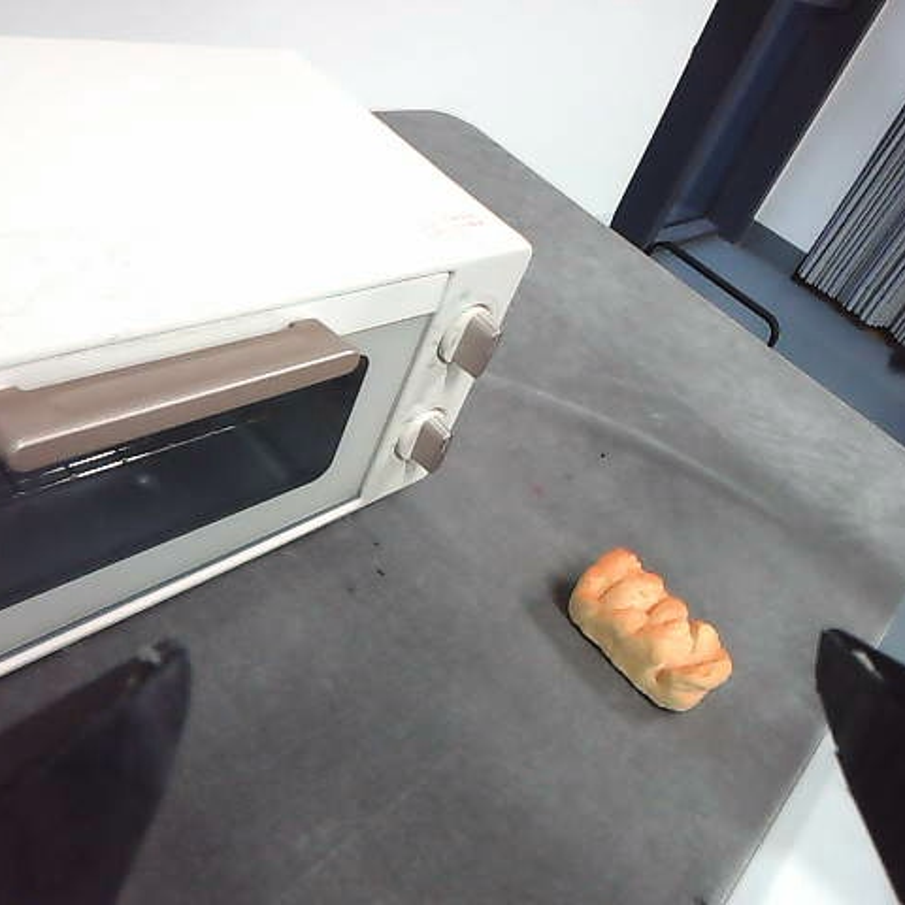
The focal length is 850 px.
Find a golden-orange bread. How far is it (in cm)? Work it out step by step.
Location: (649, 628)
Endpoints: (587, 570), (709, 692)
Apparent size = √((709 − 587)² + (692 − 570)²) = 173 px
Actual size ≈ 10.3 cm
Depth = focal length × actual size ÷ apparent size = 850 × 10.3 ÷ 173 = 50.6 cm
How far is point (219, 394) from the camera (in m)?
0.294
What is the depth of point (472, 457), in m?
0.636
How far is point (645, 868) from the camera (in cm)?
44.5
